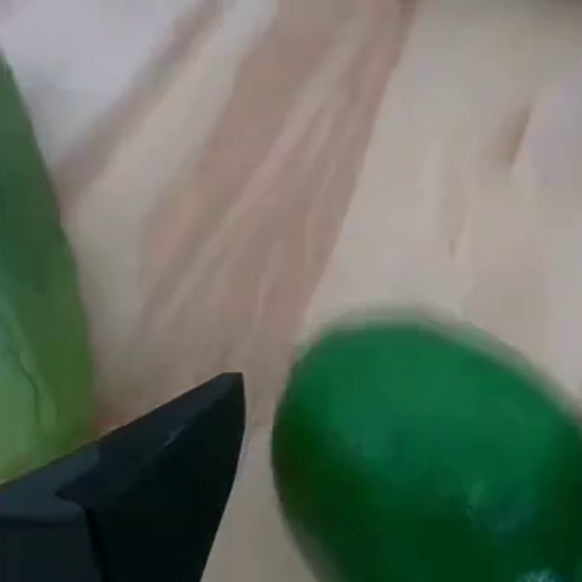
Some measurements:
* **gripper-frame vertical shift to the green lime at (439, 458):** Down: 0.6 cm.
